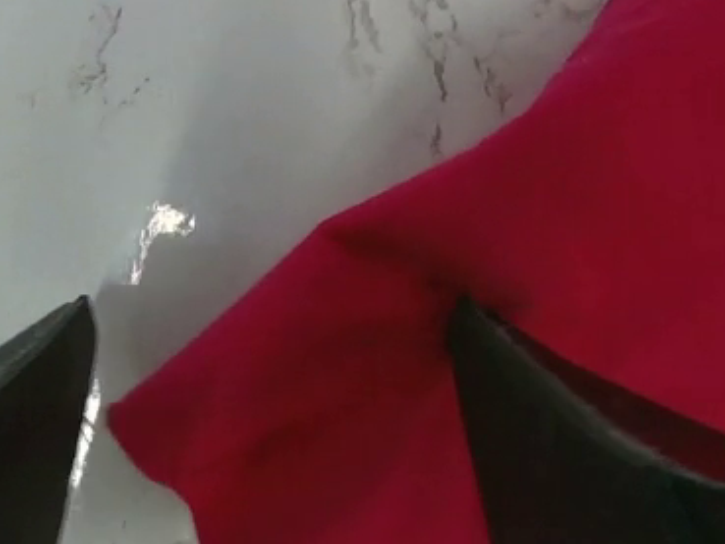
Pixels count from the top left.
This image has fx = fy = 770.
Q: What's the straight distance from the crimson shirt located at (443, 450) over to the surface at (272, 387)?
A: 3.7 cm
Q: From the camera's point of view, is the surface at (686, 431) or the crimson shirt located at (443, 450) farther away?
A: the crimson shirt located at (443, 450)
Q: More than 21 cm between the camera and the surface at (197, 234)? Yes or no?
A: no
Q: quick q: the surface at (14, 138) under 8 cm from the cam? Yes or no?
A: no
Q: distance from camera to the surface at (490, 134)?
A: 15.5 cm
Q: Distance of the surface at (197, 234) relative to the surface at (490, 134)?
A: 6.2 cm
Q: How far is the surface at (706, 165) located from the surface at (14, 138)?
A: 13.5 cm
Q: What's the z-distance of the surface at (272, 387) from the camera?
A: 14.8 cm
